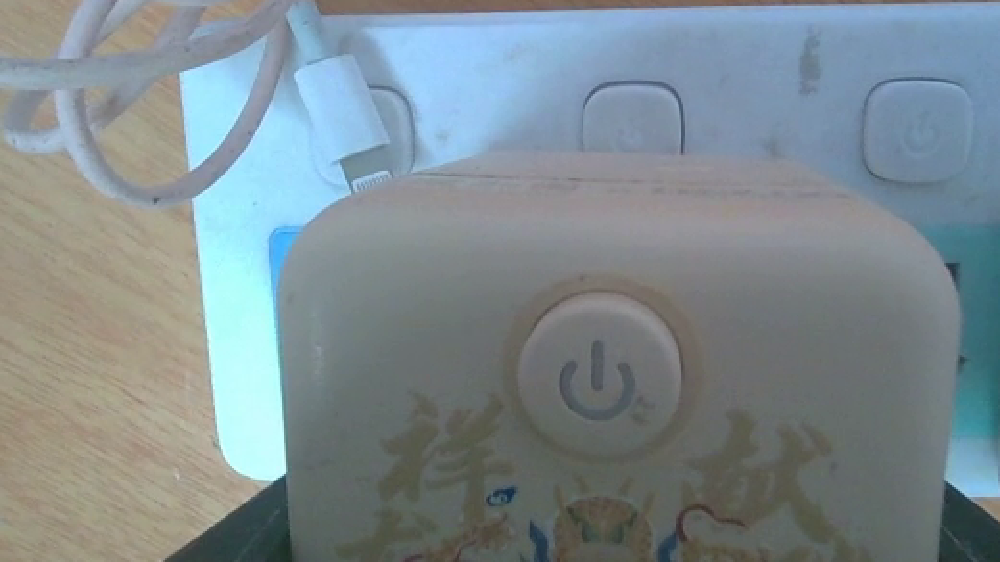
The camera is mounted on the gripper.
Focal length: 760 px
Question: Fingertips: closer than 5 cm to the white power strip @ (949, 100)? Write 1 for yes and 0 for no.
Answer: 0

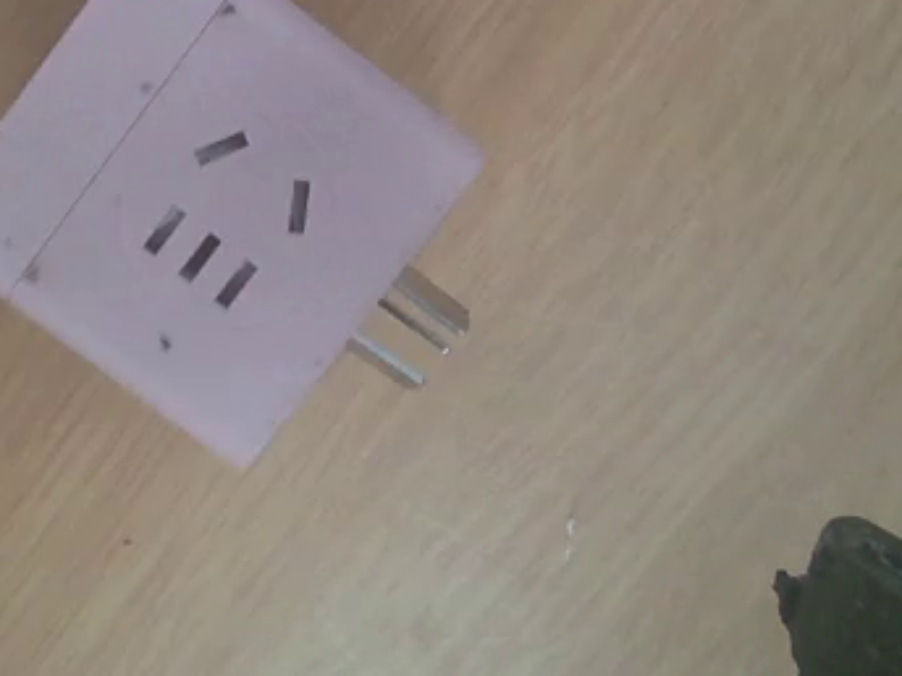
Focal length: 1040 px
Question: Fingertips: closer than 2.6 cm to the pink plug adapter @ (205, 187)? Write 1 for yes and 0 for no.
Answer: 0

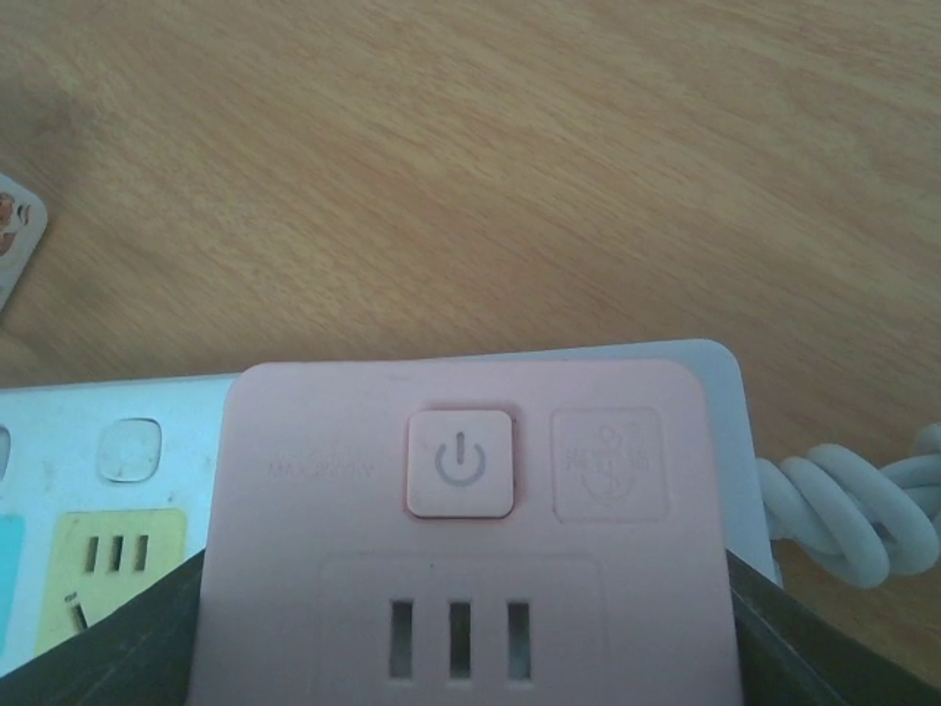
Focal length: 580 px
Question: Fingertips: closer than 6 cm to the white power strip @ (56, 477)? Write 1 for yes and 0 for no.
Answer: 0

